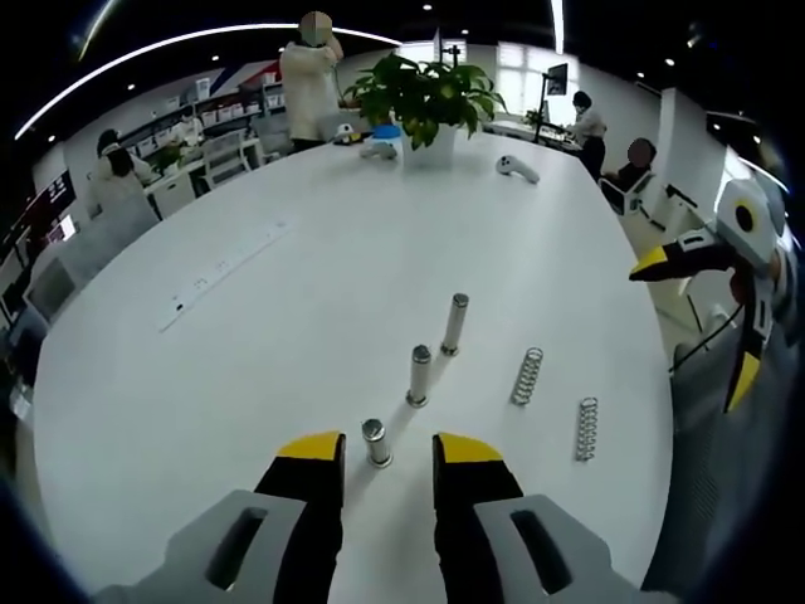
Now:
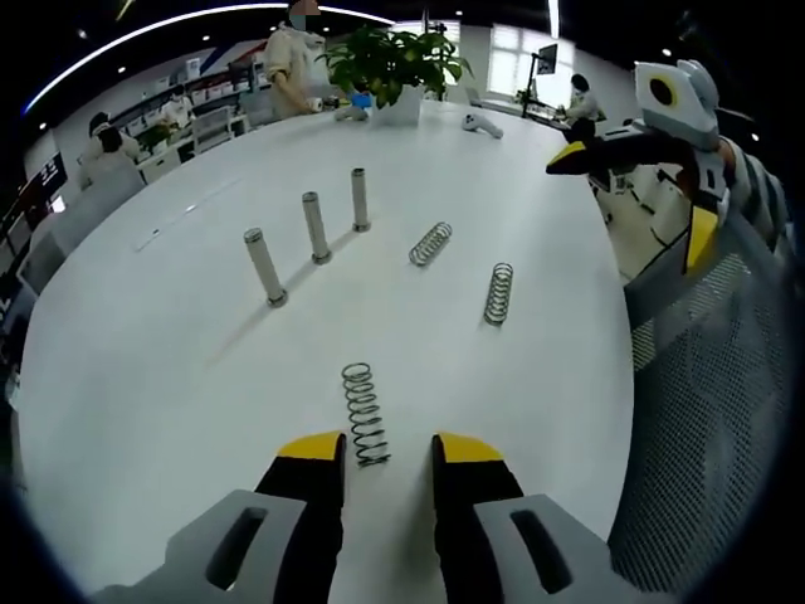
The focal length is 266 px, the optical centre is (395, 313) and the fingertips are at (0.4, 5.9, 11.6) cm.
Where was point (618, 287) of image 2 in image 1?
[663, 373]
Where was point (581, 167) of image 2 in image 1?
[659, 275]
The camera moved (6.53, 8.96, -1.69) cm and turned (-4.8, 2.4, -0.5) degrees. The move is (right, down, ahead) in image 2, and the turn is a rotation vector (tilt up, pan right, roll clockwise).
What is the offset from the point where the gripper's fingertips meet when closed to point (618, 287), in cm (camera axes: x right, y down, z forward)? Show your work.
Match in image 1: (663, 373)
Lens distortion: too large to triangulate
Depth by eye: about 19.8 cm
Right of the camera: about 22.6 cm
Down from the camera: about -2.6 cm
Offset = (right, down, depth) - fingertips = (22.6, -2.6, 19.8) - (0.4, 5.9, 11.6) = (22.2, -8.5, 8.2) cm
Is that point where the fingertips would close? no
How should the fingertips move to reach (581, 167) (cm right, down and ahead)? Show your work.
Match in image 1: (659, 275)
Lens distortion: too large to triangulate
Depth by eye: about 16.9 cm
Right of the camera: about 16.8 cm
Down from the camera: about -13.1 cm
Offset = (right, down, depth) - fingertips = (16.8, -13.1, 16.9) - (0.4, 5.9, 11.6) = (16.4, -19.0, 5.3) cm
Is that point where the fingertips would close? no
